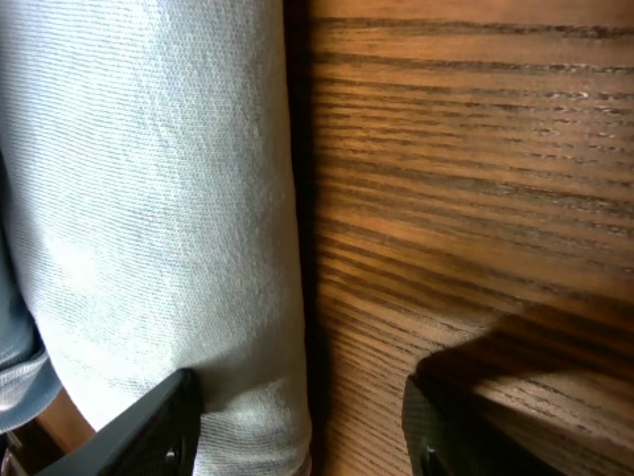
the spot at pixel (x=101, y=411) depth (cm): 10.4
estimated depth of the spot at pixel (x=267, y=82) (cm): 7.3
the spot at pixel (x=194, y=192) depth value (cm): 7.5
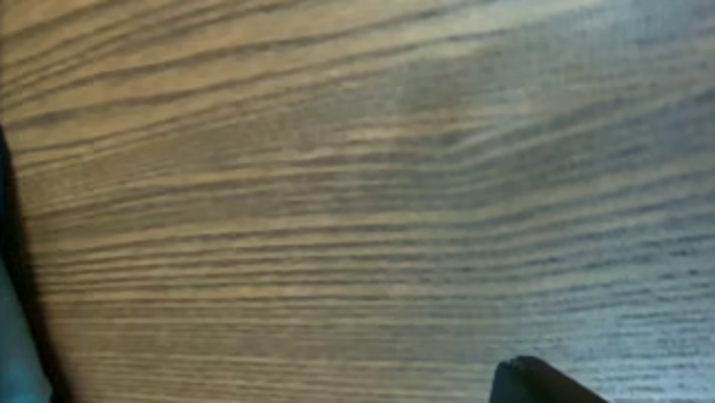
the spot at pixel (x=600, y=132) depth (cm): 16.9
estimated depth of the spot at pixel (x=551, y=315) (cm): 18.8
the spot at pixel (x=700, y=50) depth value (cm): 15.6
